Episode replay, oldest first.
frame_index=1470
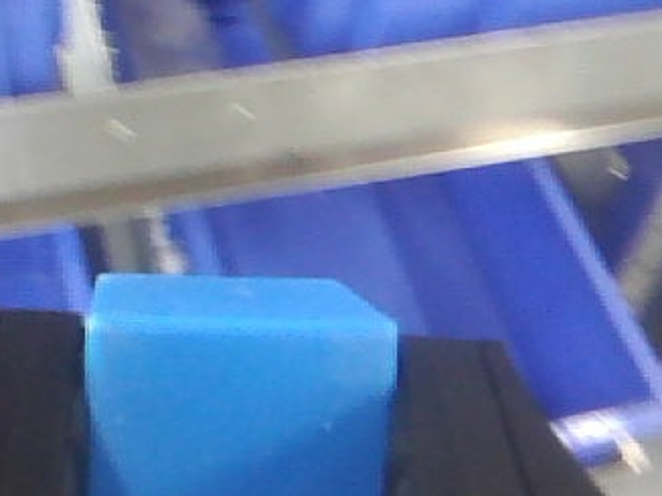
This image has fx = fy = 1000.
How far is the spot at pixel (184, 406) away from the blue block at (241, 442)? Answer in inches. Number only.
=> 0.3
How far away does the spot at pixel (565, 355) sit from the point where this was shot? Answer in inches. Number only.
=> 38.1
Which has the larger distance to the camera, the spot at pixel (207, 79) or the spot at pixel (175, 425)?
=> spot at pixel (207, 79)
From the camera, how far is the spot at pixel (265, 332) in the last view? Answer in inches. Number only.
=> 4.1
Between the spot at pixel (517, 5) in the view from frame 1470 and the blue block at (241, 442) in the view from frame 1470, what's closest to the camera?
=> blue block at (241, 442) in the view from frame 1470
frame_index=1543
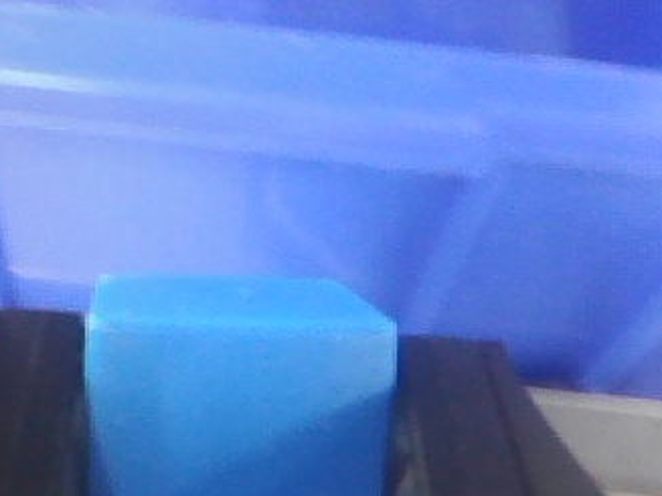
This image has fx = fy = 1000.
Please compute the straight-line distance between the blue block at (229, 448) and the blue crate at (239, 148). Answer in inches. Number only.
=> 4.9
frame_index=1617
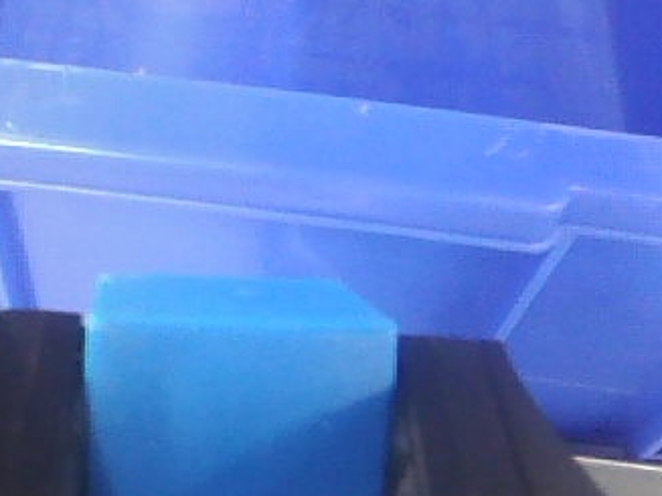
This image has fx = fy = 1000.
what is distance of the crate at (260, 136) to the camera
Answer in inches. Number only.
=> 8.0
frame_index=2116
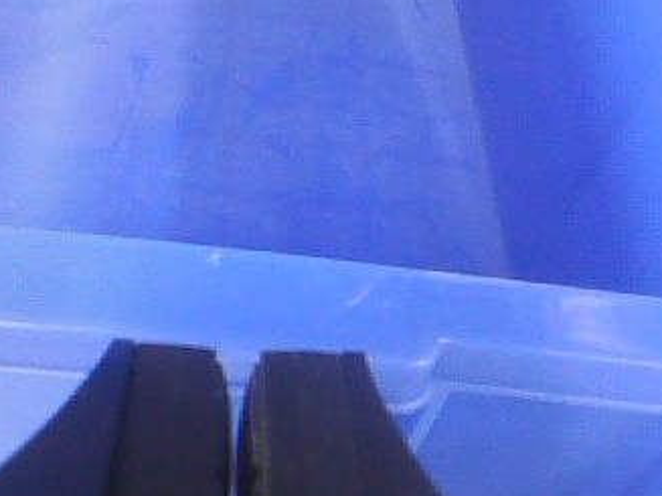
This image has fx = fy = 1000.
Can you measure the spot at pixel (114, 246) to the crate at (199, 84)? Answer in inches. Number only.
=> 11.2
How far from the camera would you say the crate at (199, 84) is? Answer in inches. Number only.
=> 18.0
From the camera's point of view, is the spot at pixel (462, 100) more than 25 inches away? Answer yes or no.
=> No
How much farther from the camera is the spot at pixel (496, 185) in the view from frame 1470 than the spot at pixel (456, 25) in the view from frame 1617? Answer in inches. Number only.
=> 21.8
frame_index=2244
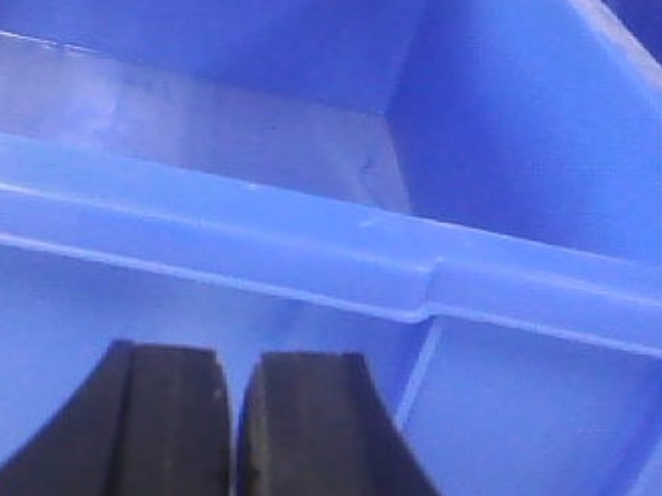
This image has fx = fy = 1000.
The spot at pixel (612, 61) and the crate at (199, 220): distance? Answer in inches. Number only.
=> 9.0
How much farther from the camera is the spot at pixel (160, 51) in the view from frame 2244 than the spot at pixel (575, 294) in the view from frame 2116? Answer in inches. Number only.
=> 18.3
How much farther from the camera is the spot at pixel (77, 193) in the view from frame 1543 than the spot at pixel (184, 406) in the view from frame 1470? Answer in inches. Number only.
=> 6.2
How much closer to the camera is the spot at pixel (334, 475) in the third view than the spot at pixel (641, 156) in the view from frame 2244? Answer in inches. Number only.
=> 9.6
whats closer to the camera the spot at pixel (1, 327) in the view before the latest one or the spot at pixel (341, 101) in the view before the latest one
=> spot at pixel (1, 327) in the view before the latest one
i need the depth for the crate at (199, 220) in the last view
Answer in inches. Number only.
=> 8.4
